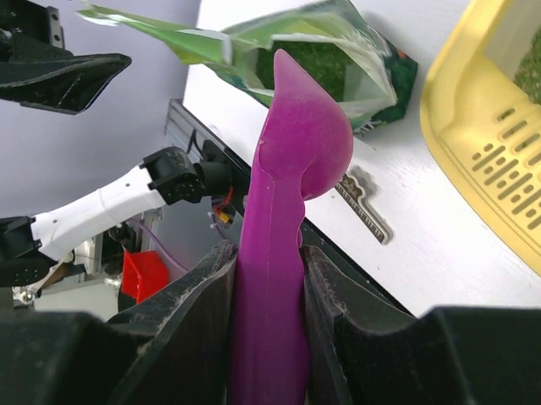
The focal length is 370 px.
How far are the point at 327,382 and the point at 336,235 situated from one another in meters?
0.439

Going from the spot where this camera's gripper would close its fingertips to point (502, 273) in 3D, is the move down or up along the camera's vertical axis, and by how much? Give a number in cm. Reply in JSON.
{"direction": "down", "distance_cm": 5.0}

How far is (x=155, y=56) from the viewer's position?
77.9 cm

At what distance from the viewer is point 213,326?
78 mm

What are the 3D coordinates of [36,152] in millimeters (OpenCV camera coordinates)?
(-484, -104, 754)

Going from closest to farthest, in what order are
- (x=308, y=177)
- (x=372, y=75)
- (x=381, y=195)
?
(x=308, y=177) < (x=372, y=75) < (x=381, y=195)

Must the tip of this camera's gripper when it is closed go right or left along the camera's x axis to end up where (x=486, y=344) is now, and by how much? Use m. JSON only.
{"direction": "right", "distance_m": 0.019}

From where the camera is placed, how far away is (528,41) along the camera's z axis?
0.969 ft

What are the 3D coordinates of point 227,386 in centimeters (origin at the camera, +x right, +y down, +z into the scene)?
(-1.1, 4.8, 9.5)

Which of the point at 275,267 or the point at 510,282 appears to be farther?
the point at 510,282

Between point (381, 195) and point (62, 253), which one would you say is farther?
point (62, 253)

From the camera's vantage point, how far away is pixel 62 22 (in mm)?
652

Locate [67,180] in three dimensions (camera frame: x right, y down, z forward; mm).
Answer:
(-461, -51, 827)

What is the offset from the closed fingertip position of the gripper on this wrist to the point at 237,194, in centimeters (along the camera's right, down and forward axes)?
(-5.9, -3.2, 51.7)

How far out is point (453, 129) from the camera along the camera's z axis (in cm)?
26.7

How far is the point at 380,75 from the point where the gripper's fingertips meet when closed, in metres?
0.182

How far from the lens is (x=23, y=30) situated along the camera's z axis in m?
0.317

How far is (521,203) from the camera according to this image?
24.3 cm

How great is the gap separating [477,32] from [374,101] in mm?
78

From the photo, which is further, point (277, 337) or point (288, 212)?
point (288, 212)

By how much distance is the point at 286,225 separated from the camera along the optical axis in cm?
12.8

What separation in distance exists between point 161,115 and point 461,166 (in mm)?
742

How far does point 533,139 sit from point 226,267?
9.45 inches

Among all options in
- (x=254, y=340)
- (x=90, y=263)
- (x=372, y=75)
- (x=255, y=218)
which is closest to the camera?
(x=254, y=340)

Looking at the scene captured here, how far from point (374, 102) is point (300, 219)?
172 millimetres

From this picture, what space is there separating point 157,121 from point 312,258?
83.7cm

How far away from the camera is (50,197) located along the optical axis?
82.8 cm
